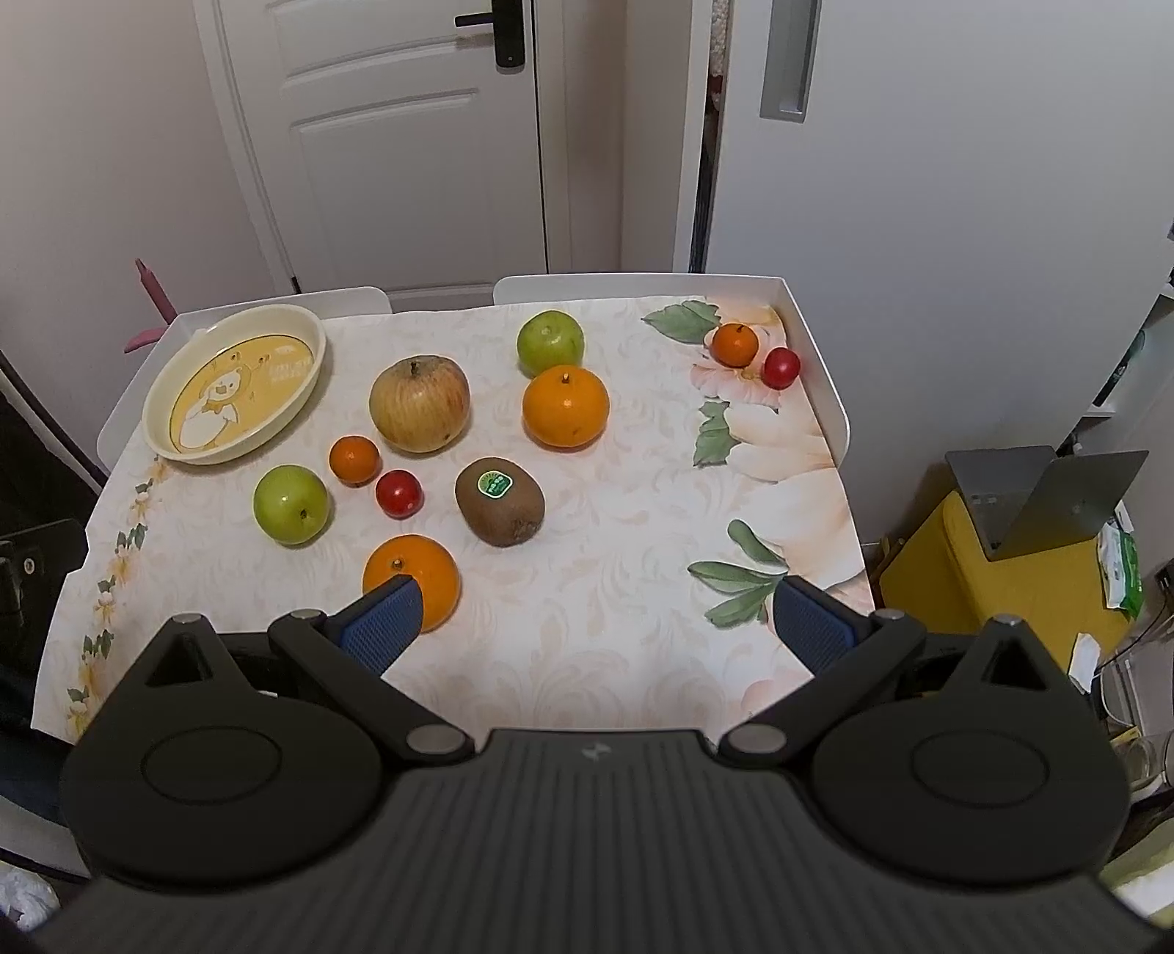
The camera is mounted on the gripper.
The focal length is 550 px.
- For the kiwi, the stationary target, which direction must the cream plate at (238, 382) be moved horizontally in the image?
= right
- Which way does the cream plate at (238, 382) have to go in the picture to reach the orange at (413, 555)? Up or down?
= down
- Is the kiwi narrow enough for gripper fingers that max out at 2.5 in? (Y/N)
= Y.
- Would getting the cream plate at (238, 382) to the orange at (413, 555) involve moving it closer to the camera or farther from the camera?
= closer
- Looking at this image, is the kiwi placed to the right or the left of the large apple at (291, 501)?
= right
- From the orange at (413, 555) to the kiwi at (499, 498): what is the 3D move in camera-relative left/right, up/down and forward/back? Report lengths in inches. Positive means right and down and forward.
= 1.8, -1.2, 1.2
